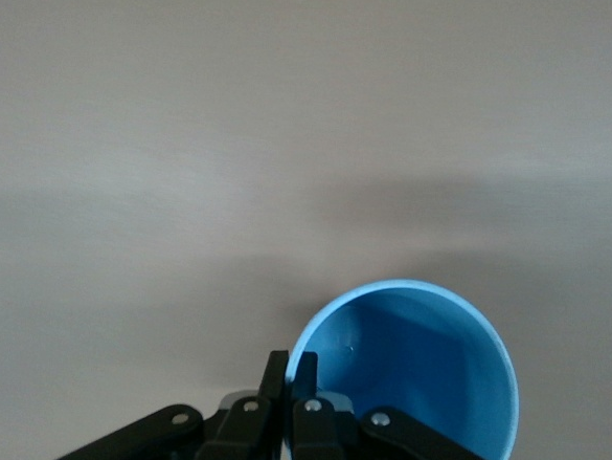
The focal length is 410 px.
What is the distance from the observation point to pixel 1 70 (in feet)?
0.77

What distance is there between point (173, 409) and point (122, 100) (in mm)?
183

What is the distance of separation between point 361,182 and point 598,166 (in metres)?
0.13

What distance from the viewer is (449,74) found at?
223 millimetres

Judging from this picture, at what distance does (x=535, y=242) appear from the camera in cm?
22.7

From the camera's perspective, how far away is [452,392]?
0.17 m

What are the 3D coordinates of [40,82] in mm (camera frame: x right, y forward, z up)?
(-150, 233, 83)

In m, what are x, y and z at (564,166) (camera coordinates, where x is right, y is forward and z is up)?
(0.145, 0.223, 0.036)

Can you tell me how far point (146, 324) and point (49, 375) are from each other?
0.07 metres

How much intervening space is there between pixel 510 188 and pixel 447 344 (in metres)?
0.11

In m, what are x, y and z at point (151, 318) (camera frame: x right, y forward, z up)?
(-0.092, 0.241, -0.052)

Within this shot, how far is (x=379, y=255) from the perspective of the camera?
23.2 centimetres

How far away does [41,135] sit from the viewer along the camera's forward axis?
0.774 feet

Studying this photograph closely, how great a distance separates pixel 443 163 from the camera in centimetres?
22.6

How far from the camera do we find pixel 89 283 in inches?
9.50

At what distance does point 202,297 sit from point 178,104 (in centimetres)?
11.1

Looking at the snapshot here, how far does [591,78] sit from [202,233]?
23.4 centimetres

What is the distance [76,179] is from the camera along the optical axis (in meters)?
0.24
